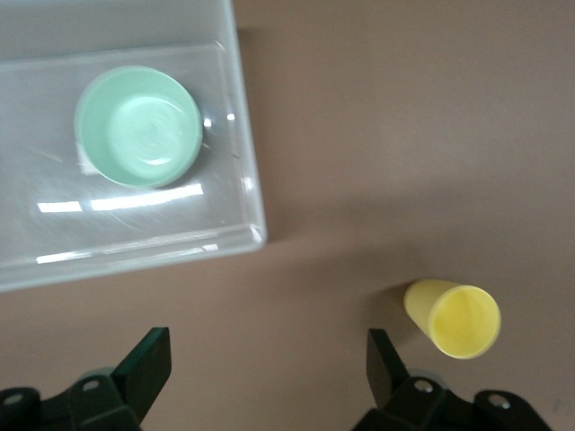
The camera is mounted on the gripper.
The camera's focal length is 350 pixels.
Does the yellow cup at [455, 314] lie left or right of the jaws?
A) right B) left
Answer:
A
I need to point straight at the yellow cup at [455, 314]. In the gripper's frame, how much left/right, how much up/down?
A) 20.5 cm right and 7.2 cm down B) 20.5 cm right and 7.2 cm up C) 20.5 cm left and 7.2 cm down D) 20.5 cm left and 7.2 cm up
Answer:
A
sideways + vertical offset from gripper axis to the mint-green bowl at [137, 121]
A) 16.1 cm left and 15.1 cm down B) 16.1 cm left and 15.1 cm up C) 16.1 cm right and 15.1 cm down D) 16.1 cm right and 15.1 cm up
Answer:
B
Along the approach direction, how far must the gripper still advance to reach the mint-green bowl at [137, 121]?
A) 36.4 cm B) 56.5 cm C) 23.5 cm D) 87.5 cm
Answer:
C
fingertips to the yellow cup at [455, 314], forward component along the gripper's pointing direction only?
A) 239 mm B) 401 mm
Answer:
A
